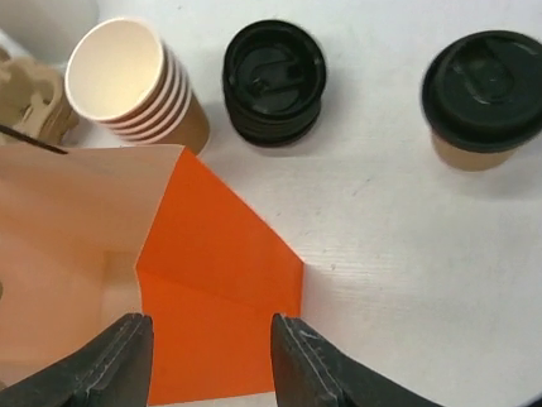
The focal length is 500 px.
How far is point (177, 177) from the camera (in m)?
0.223
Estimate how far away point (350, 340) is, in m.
0.421
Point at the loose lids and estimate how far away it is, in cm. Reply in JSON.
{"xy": [274, 77], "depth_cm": 43.6}
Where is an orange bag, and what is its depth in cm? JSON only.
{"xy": [215, 276], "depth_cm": 26.3}
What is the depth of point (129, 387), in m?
0.114
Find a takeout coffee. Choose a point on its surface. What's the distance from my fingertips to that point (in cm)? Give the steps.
Where the fingertips would meet: at (202, 297), depth ~ 14.9 cm
Takeout coffee: at (492, 99), depth ~ 32.7 cm
Ahead = object depth - fingertip depth = 32.7 - 14.9 = 17.8 cm
Right of the fingertips ~ 18.9 cm
Down from the fingertips ~ -10.9 cm
Distance = sqrt(ahead**2 + right**2 + down**2) = sqrt(17.8**2 + 18.9**2 + (-10.9)**2) = 28.2 cm
